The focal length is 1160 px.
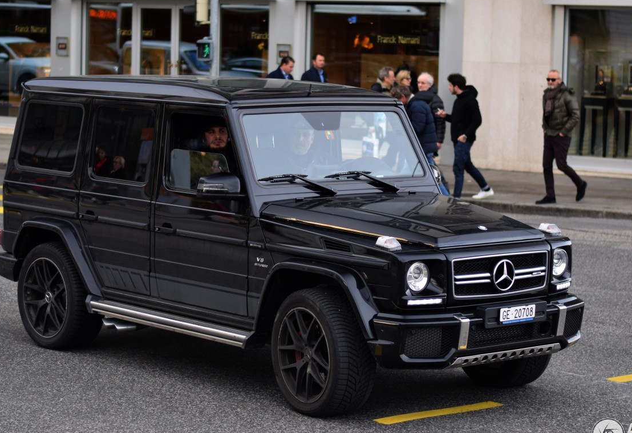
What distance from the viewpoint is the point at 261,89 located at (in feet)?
23.3

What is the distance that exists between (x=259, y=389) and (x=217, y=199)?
116 cm

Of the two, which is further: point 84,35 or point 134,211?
point 84,35

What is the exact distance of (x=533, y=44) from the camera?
21082 millimetres

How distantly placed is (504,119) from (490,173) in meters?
1.12

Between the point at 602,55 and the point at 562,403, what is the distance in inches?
607

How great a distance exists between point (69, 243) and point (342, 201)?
2010mm

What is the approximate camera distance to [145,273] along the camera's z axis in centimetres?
723

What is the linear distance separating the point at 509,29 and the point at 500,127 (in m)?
1.81

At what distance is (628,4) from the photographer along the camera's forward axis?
795 inches

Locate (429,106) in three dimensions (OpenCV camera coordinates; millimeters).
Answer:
(1461, -1413, 14900)

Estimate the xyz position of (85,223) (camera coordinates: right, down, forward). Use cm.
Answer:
(-152, 5, 762)

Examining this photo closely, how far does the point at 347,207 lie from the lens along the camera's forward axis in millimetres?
6544

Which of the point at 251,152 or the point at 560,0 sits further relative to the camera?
the point at 560,0

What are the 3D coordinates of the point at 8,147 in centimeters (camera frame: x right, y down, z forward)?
(-638, -143, 2391)

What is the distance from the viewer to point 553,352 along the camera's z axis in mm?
6620

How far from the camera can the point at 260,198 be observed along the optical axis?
666 cm

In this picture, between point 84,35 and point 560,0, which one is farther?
point 84,35

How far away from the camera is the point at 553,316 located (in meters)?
6.34

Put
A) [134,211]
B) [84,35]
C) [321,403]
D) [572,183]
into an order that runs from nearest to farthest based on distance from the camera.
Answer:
1. [321,403]
2. [134,211]
3. [572,183]
4. [84,35]

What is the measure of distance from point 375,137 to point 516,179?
1286 cm

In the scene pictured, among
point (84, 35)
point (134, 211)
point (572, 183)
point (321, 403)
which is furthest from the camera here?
point (84, 35)

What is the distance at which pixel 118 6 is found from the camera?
2581 centimetres
